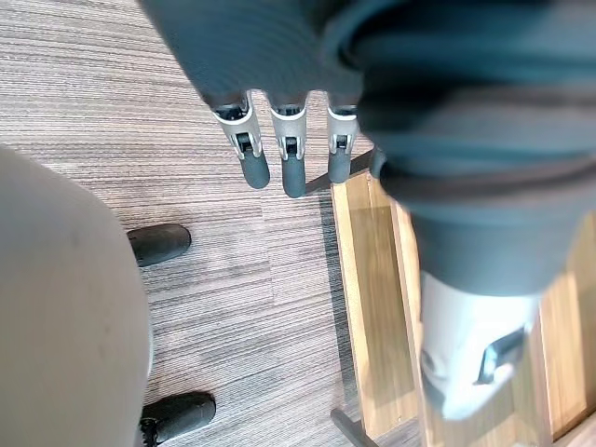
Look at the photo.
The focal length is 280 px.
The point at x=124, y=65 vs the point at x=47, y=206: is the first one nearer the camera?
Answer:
no
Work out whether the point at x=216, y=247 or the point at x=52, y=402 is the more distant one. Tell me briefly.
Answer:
Looks like the point at x=216, y=247.
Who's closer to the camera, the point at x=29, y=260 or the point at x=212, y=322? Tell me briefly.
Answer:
The point at x=29, y=260 is in front.
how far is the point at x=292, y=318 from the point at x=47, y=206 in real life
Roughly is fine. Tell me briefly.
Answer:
It comes to 528 mm.
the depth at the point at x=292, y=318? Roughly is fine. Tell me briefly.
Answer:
Looks like 604 mm.
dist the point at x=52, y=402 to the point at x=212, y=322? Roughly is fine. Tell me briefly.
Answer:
roughly 456 mm
